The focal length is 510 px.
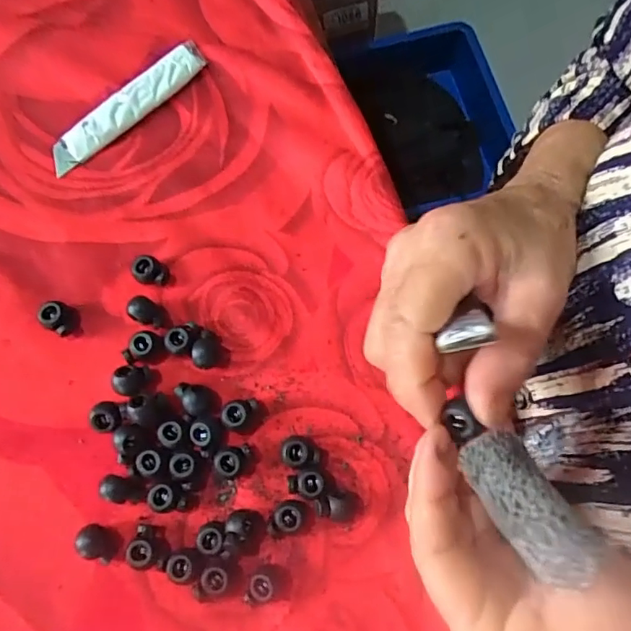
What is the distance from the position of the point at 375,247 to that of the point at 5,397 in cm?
20.7

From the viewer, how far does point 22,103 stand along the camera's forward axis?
0.309 metres

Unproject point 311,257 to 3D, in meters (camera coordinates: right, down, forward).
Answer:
(-0.002, -0.032, 0.280)

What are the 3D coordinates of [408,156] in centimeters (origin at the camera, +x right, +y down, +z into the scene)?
(11.4, -19.6, 63.1)

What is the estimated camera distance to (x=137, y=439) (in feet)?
0.822

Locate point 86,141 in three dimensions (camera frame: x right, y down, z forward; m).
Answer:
(-0.133, -0.100, 0.296)

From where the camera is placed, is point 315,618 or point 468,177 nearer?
point 315,618

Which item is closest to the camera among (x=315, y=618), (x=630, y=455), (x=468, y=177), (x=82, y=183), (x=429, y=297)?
(x=429, y=297)

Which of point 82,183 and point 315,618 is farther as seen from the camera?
point 82,183

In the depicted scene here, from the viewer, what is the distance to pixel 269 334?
26.8 centimetres

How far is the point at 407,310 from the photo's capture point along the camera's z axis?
0.185 meters

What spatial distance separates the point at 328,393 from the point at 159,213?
5.48 inches

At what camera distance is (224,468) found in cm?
24.6

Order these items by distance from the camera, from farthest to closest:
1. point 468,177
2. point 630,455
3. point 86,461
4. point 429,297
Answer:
point 468,177 → point 86,461 → point 630,455 → point 429,297

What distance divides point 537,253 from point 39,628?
274mm

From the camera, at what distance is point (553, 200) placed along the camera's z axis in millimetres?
216

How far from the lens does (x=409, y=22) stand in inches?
38.96

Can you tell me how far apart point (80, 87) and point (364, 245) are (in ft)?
0.651

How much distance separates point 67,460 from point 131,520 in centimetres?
4.6

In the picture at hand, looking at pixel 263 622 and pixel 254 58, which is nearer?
pixel 263 622

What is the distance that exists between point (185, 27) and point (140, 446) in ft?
0.830

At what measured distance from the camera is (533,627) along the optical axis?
0.560ft

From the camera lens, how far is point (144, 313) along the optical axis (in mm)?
264
